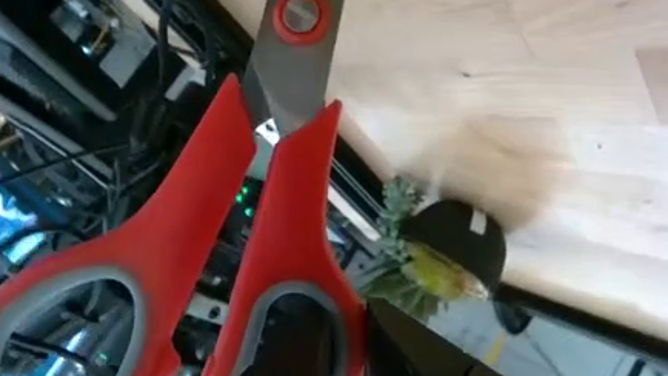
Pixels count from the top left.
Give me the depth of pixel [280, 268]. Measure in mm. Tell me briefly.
The picture puts pixel [280, 268] at a depth of 101mm.
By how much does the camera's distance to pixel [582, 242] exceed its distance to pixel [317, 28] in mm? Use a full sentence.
Along the optical axis, pixel [582, 242] is offset behind pixel [317, 28] by 277mm.
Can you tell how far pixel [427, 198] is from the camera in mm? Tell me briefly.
The camera's distance to pixel [427, 198] comes out to 492mm.
